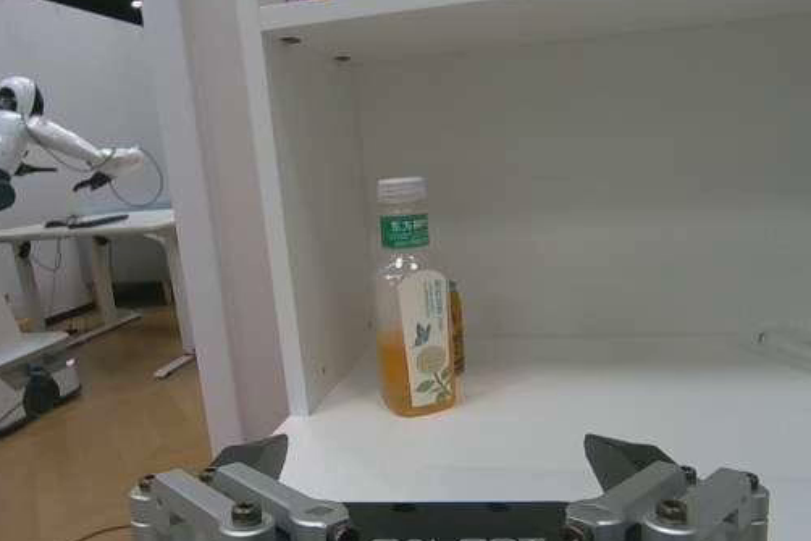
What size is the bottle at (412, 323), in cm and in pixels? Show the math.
Real size: about 20.3 cm
Edges: (403, 177), (419, 414)
Size in the image = sqrt((419 - 403)^2 + (414 - 177)^2) = 238 px
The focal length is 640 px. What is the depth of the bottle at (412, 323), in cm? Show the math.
Depth = focal length * real size / size in the image = 640 * 20.3 / 238 = 54.6 cm
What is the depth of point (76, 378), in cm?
292.4
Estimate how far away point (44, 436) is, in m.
2.48
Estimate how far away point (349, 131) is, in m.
0.71
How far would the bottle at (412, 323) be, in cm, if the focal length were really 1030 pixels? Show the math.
Depth = focal length * real size / size in the image = 1030 * 20.3 / 238 = 87.9 cm
